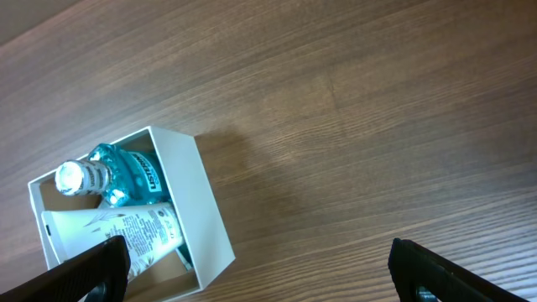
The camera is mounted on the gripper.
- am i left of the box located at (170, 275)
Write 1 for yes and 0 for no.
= 0
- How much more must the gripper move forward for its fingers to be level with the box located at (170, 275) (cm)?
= 20.8
